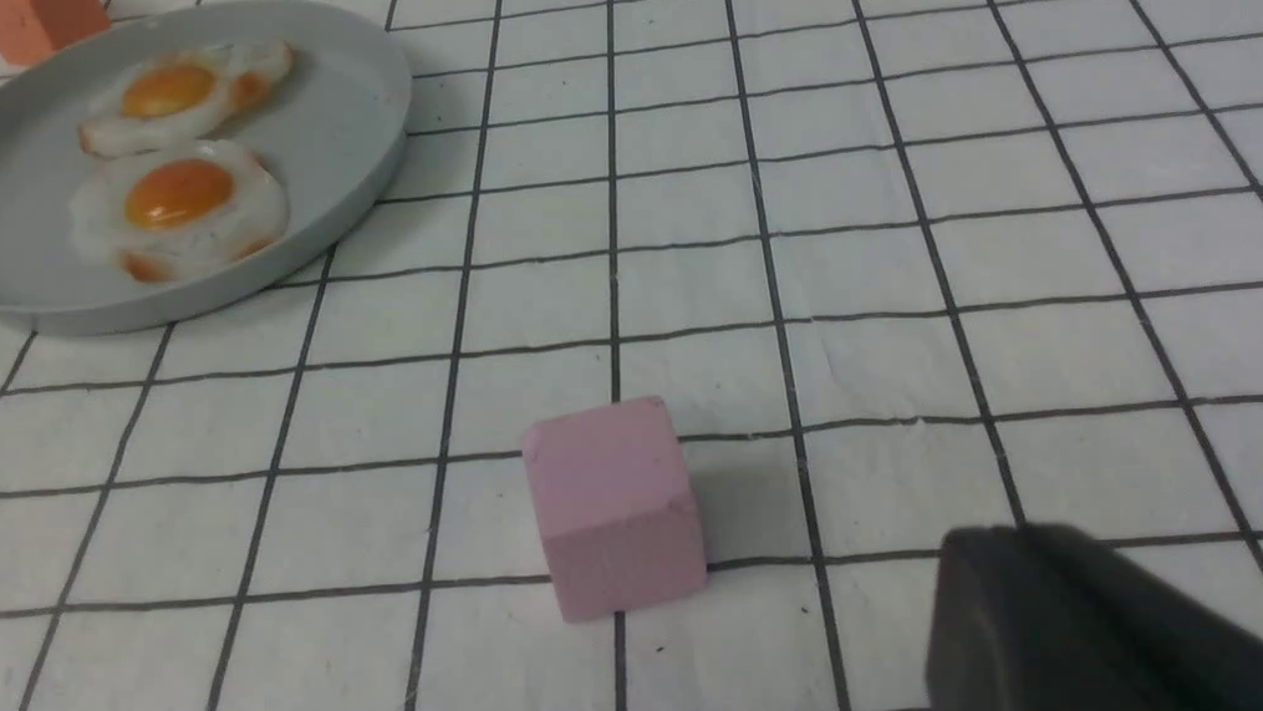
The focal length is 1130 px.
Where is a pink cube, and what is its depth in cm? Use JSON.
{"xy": [619, 506], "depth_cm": 24.3}
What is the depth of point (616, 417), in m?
0.261
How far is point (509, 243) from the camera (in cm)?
37.1
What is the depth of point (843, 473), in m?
0.286
